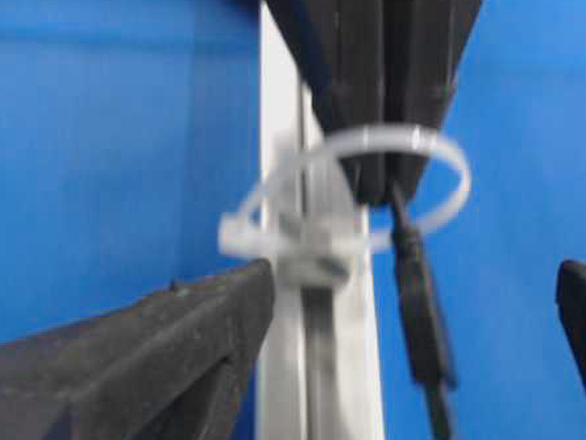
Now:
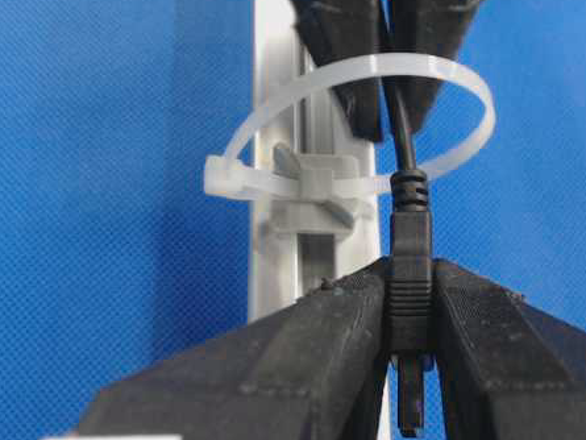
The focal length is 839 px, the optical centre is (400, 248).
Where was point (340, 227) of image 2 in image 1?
[337, 281]
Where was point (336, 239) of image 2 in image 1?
[334, 291]
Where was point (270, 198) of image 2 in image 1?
[275, 255]
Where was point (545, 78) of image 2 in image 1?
[519, 158]
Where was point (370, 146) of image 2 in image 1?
[364, 210]
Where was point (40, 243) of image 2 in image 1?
[68, 299]
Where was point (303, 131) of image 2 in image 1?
[304, 198]
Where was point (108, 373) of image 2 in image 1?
hidden
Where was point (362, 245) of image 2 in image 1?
[357, 297]
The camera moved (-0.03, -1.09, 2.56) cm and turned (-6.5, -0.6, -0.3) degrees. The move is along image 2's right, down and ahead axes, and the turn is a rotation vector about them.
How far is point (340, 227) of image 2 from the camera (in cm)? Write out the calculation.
Match in image 1: (337, 281)
Lens distortion: small
With the camera's turn undone = (337, 281) rotated by (6.5, 0.6, 0.3) degrees = (346, 185)
Disparity in y = 185 − 227 = -42 px
Pixels from centre = 185 − 248 = -63 px
Depth = (focal length × move down − pixels from centre × move ahead) / disparity = (839 × (-1.09) − (-63) × 2.56) / (-42) = (-914.51 − (-161.28)) / (-42) = -753.23 / (-42) = 17.9 cm
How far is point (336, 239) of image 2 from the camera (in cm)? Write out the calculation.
Match in image 1: (334, 291)
Lens distortion: small
With the camera's turn undone = (334, 291) rotated by (6.5, 0.6, 0.3) degrees = (343, 195)
Disparity in y = 195 − 239 = -44 px
Pixels from centre = 195 − 248 = -53 px
Depth = (focal length × move down − pixels from centre × move ahead) / disparity = (839 × (-1.09) − (-53) × 2.56) / (-44) = (-914.51 − (-135.68)) / (-44) = -778.83 / (-44) = 17.7 cm
